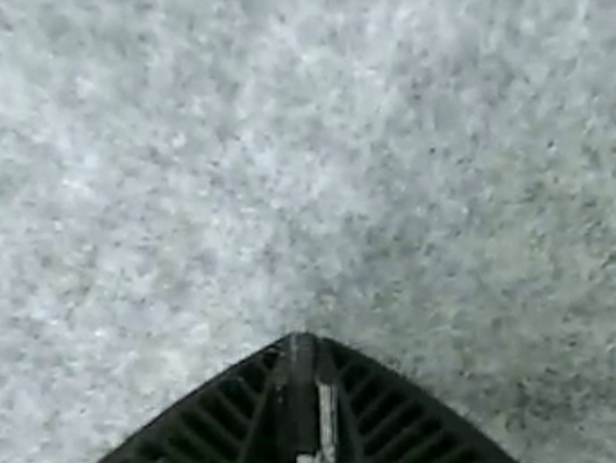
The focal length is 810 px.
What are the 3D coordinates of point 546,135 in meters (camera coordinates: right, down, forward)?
(0.032, -0.013, 0.110)

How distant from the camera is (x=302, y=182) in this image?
11.2cm

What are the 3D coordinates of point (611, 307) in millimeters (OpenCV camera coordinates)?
(44, 11, 116)

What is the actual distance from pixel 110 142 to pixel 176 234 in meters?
0.01

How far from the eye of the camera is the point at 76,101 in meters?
0.11

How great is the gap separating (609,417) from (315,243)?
52mm

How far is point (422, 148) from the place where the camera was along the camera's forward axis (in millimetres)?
110

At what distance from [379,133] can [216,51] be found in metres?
0.02

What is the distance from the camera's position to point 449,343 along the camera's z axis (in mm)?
118

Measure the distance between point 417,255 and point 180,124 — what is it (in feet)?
0.12

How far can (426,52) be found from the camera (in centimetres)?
10.7

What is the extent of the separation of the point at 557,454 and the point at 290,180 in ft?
0.19

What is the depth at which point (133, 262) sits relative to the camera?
0.12 m

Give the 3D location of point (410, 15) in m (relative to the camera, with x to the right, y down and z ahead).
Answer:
(0.013, -0.028, 0.105)

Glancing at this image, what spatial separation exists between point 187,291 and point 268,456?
2.6cm

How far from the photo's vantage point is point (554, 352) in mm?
119

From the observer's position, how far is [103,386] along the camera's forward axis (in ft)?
0.40

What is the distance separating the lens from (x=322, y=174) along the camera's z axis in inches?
4.40
